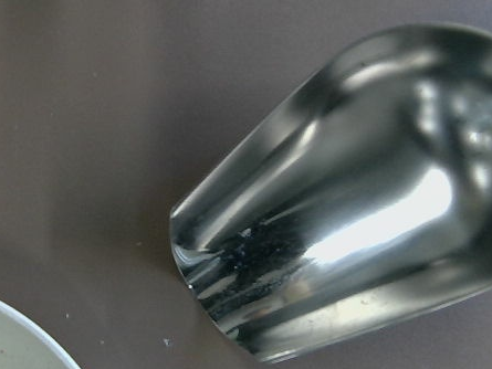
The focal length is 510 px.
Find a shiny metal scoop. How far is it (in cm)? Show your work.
Position in the image: (376, 202)
Endpoints: (324, 67), (407, 317)
Span in the image = √((407 - 324)² + (317 - 67)²) = 263 px
Real span ≈ 10.0 cm
Depth = focal length × real span / span in the image = 510 × 10.0 / 263 = 19.4 cm
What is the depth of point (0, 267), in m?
0.23
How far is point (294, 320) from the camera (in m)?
0.20
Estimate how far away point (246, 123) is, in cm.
22.7
